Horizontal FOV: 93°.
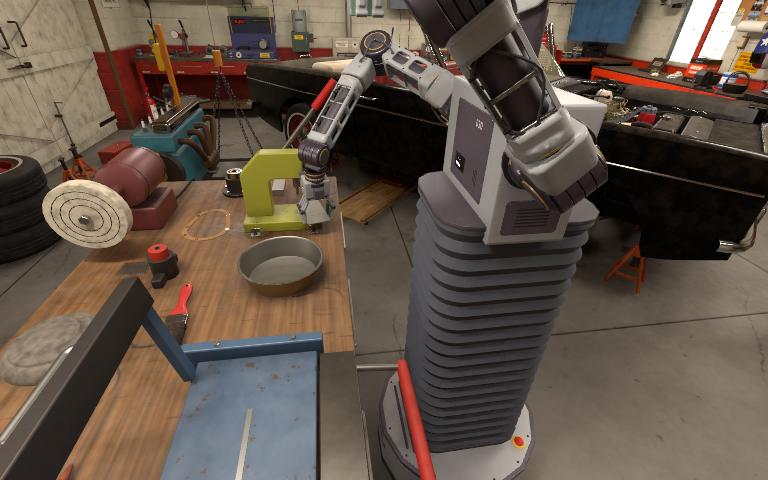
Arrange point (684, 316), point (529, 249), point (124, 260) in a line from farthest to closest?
point (684, 316) > point (124, 260) > point (529, 249)

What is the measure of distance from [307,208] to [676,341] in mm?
2212

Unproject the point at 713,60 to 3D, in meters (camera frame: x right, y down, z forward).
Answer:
(4.004, -2.181, 4.409)

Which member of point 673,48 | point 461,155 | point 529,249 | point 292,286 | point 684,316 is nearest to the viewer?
point 529,249

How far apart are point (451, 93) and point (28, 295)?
2.785 meters

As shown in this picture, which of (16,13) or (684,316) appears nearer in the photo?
(684,316)

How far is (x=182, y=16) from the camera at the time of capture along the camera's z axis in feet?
17.867

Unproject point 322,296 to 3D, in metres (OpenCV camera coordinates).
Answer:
(-0.171, 0.157, 1.007)

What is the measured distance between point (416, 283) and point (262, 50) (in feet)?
18.645

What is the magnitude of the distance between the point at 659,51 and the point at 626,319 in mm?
5415

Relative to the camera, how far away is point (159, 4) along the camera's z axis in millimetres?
5329

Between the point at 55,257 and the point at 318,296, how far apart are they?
2663 mm

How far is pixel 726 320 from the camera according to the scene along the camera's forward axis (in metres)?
2.238

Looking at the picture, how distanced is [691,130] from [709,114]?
88.0 cm

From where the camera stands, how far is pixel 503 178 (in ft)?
2.313

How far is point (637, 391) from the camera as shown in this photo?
70.64 inches

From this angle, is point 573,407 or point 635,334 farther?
point 635,334

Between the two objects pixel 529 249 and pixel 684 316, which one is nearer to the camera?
pixel 529 249

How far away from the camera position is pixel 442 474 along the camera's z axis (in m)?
1.206

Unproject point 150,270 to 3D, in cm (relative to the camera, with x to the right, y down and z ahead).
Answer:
(-69.6, 9.1, 108.1)

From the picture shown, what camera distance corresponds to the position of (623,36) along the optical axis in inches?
220.62

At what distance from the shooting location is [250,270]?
1072mm

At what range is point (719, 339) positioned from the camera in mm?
2103
